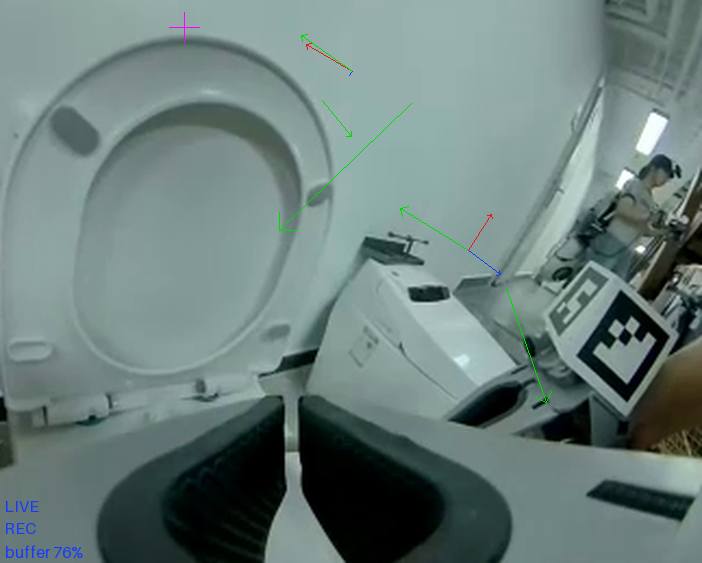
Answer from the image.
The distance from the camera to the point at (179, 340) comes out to 35.0 cm.
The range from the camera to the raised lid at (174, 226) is 28.0 cm.
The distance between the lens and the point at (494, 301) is 307.6 cm.
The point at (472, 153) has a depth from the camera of 120.0 cm.
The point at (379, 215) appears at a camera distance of 97.8 cm.
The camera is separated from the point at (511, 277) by 336.0 cm.
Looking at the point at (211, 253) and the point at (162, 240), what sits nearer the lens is the point at (162, 240).
